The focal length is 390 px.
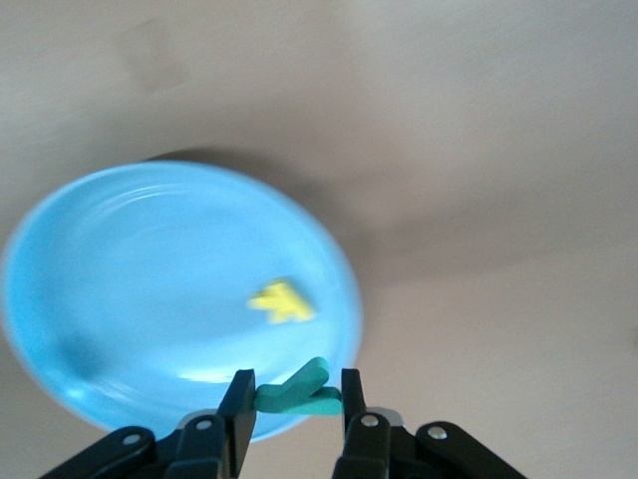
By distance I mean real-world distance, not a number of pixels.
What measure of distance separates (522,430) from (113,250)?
1.079 feet

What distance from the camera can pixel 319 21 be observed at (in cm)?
18.4

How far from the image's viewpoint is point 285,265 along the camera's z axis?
228 millimetres

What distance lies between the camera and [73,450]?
0.289m

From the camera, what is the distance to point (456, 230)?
0.767 feet

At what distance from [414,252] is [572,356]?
154mm

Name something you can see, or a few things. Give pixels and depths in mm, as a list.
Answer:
- blue plate (119, 300): 232 mm

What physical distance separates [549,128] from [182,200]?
0.205m

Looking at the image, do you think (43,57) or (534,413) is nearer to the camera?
(43,57)

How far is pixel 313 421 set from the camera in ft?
0.953

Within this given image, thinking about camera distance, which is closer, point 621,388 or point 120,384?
point 120,384

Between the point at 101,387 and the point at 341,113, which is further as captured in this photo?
the point at 101,387

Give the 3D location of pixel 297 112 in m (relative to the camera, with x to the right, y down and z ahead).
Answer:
(-0.013, -0.068, 0.201)

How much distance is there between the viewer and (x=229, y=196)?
0.673 ft

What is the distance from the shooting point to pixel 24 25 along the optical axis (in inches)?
7.02

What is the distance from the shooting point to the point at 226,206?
0.210 metres

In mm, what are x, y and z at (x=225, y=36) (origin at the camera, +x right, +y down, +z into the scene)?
(-46, -100, 185)

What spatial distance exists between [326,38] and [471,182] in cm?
11.1
